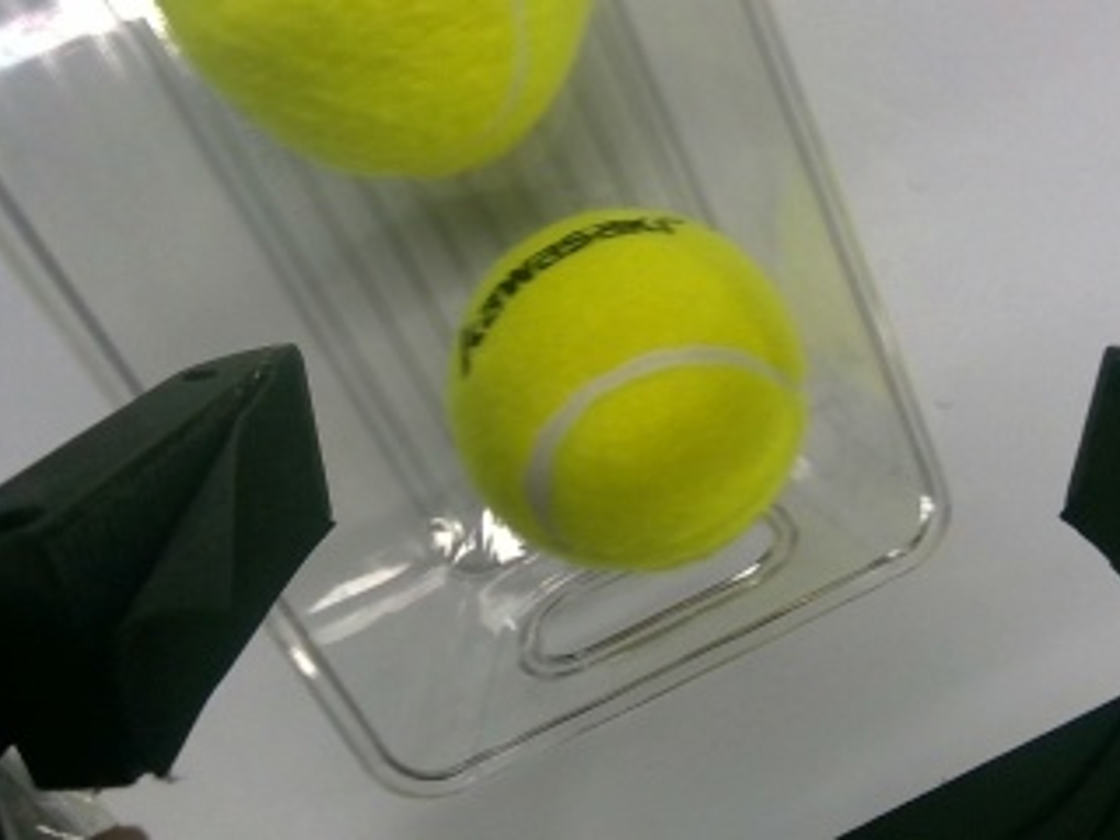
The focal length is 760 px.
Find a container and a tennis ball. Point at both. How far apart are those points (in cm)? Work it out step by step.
Container: at (197, 250), depth ≈ 16.3 cm
Tennis ball: at (400, 85), depth ≈ 10.9 cm
Gap across the image ≈ 6.4 cm
Depth gap = 16.3 − 10.9 = 5.4 cm
Total distance = √(gap across the image² + depth gap²) = √(6.4² + 5.4²) = 8.4 cm
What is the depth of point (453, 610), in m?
0.192
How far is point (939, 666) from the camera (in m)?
0.218
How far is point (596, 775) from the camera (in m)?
0.210
